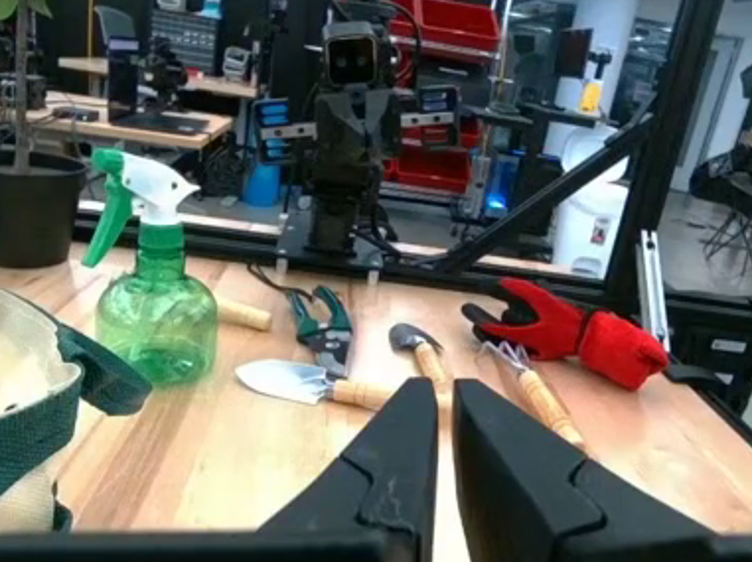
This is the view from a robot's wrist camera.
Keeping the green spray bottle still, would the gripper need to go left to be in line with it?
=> yep
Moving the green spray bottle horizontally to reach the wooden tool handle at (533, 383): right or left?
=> right
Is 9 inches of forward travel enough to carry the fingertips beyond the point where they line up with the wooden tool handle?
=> nope
